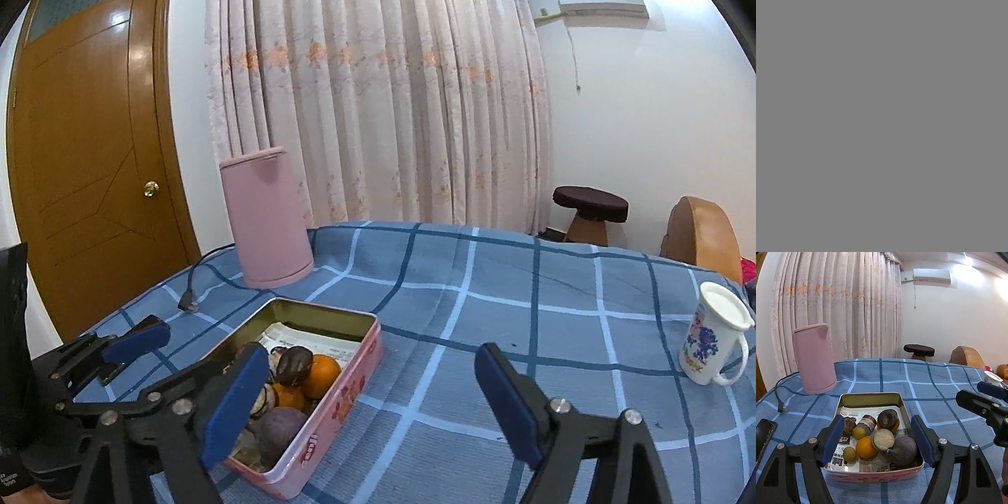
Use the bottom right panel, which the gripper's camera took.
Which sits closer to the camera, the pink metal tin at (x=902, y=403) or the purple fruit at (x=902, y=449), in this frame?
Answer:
The purple fruit
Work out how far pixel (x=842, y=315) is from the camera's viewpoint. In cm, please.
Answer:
110.6 cm
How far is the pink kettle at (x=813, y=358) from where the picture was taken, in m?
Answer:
0.322 m
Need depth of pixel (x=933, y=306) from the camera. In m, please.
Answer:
2.054 m
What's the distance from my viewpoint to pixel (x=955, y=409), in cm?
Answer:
30.4 cm
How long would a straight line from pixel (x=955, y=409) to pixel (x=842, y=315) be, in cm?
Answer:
128.1 cm
